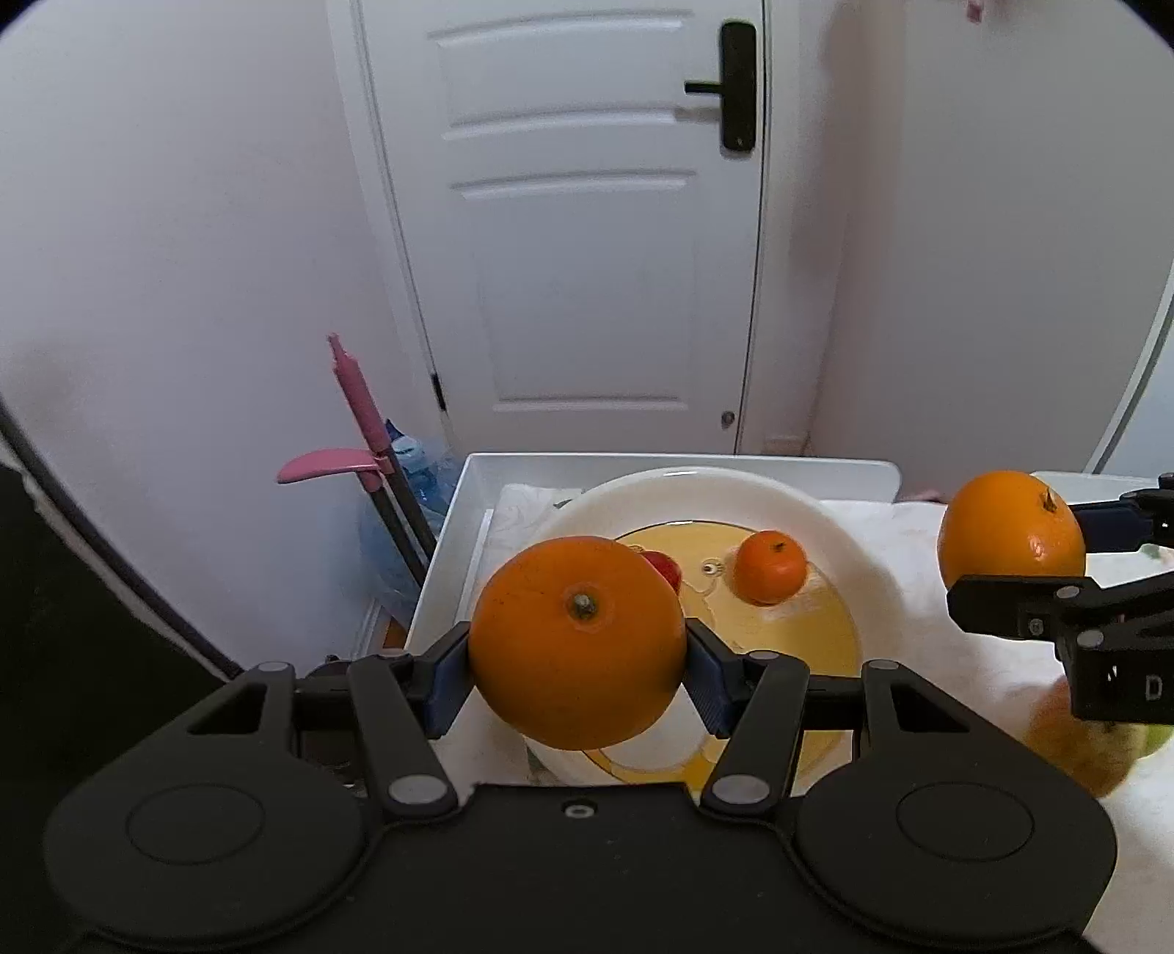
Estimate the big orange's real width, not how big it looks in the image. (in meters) 0.051
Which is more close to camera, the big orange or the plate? big orange
